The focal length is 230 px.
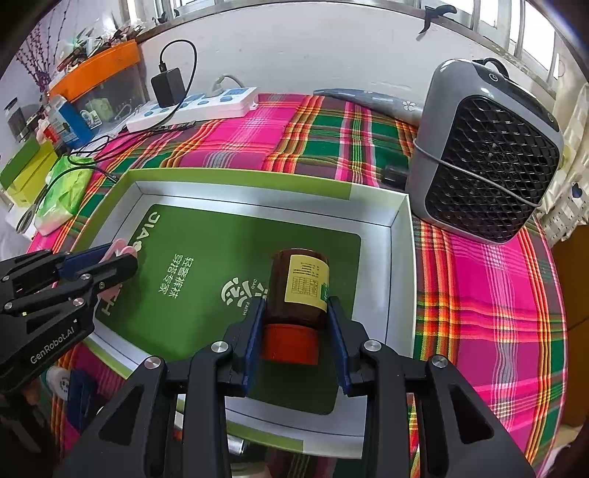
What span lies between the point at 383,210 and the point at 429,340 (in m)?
0.091

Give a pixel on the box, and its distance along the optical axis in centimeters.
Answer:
[399, 257], 12.6 centimeters

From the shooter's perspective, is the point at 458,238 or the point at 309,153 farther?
the point at 309,153

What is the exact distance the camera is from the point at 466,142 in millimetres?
92

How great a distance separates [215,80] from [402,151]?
30.2 cm

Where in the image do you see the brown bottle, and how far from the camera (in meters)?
(296,291), 0.101 meters

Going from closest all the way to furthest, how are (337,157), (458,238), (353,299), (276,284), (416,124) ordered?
(276,284) < (353,299) < (458,238) < (337,157) < (416,124)

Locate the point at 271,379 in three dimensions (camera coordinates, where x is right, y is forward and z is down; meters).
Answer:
(-0.012, 0.107, 0.071)

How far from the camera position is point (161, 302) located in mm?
132

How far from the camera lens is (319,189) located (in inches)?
5.66

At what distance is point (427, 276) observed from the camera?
135mm

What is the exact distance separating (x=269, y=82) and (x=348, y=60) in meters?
0.184

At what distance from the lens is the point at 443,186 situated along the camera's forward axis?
4.75 inches

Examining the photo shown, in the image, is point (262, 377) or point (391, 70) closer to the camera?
point (262, 377)

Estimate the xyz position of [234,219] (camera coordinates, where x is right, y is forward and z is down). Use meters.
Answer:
(-0.044, 0.166, -0.021)

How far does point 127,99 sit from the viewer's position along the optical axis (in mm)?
372

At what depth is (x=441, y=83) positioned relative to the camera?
84mm

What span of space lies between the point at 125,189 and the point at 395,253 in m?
0.235

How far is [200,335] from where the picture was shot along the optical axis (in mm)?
120
